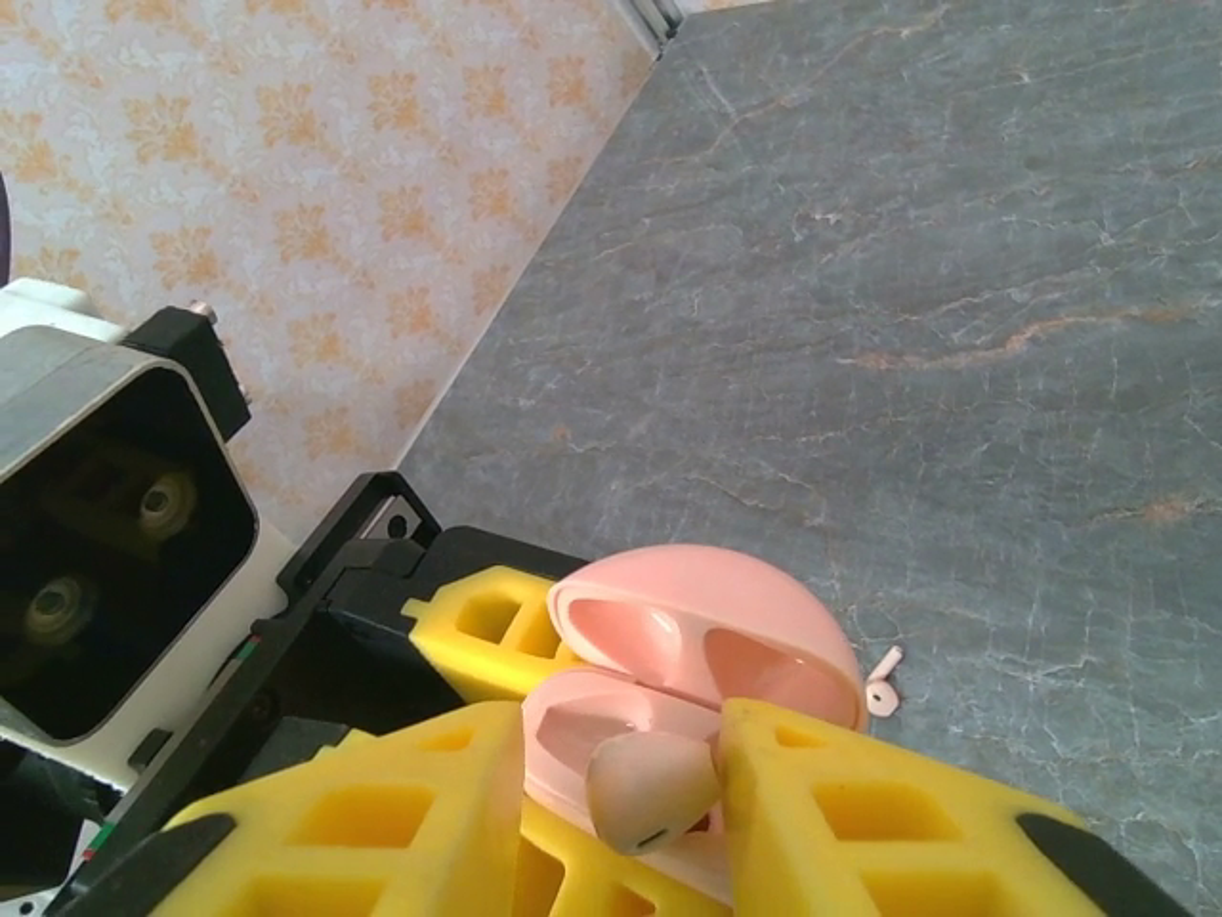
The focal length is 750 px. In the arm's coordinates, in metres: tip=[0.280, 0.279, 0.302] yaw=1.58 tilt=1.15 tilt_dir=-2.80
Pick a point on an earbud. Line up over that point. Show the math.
Earbud: at (652, 782)
Going straight down, the gripper lands at: (621, 733)
Offset right in the picture: about 0.006 m
Offset up in the picture: about -0.006 m
Picture right, in the arm's axes = (cos(yaw), sin(yaw)) = (cos(1.58), sin(1.58)) = (-0.009, 1.000)
Picture up, in the arm's axes = (-sin(yaw), cos(yaw)) = (-1.000, -0.009)
Move = offset right * picture right + offset up * picture up = 0.006 * (-0.009, 1.000) + (-0.006) * (-1.000, -0.009) = (0.006, 0.006) m
Goal = tip + move = (0.280, 0.279) + (0.006, 0.006) = (0.286, 0.285) m
Distance to move = sqrt(0.006^2 + 0.006^2) = 0.008 m
Lined up already (within 0.02 m)? 0.008 < 0.02, so yes
